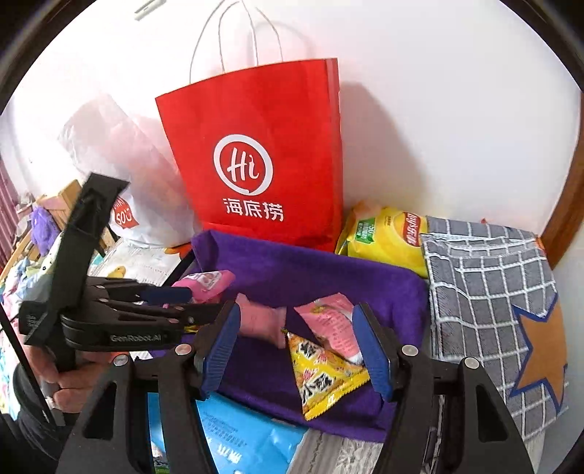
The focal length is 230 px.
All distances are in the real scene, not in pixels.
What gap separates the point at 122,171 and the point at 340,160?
32.9 cm

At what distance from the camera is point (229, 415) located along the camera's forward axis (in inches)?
5.60

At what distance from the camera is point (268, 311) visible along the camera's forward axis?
25.1 cm

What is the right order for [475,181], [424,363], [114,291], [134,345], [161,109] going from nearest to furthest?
[424,363] < [134,345] < [114,291] < [161,109] < [475,181]

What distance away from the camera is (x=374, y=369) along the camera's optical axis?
0.256ft

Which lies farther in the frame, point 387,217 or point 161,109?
point 387,217

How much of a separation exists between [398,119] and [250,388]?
38.9 cm

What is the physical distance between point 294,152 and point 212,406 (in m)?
0.255

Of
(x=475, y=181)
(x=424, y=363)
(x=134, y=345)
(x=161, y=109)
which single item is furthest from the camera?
(x=475, y=181)

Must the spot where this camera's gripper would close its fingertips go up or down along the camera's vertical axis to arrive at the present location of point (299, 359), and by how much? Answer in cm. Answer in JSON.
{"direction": "down", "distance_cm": 5.9}

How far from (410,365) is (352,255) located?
0.246 m

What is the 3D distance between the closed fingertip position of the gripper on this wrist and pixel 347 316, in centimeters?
10.0

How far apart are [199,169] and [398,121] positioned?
28.6 centimetres

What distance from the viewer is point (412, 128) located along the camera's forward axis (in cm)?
25.7

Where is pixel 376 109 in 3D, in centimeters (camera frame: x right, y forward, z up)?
(11.0, 25.5, 19.3)

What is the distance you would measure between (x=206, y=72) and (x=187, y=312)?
357 millimetres

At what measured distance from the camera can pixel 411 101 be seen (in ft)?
0.754

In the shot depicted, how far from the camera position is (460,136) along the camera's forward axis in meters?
0.234

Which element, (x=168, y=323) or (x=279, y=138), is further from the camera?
(x=279, y=138)

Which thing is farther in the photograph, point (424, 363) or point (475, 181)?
point (475, 181)

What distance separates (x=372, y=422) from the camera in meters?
0.157

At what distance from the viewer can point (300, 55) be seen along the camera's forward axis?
224 mm

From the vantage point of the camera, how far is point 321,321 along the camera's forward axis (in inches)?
8.03

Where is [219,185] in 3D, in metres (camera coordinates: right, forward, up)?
(-0.106, 0.287, 0.086)

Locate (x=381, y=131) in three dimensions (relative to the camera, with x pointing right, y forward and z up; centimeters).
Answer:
(12.1, 27.6, 16.9)

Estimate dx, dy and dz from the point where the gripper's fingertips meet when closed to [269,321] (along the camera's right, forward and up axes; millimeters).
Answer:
(-33, 115, -46)

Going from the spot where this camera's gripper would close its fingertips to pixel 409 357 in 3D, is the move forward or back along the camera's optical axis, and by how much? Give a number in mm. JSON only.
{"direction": "back", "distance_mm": 61}
